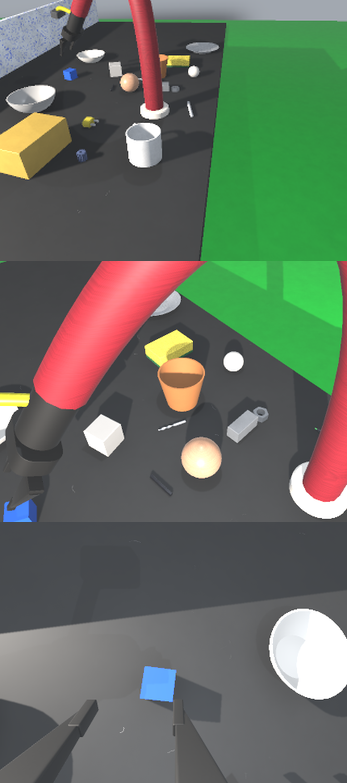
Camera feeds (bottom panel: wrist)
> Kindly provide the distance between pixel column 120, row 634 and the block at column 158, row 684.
I get 9.3 cm.
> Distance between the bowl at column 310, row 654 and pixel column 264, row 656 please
About 7.6 cm.
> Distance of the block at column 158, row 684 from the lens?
It's 20.1 cm away.
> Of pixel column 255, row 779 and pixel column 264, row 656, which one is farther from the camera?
Pixel column 264, row 656 lies farther out.
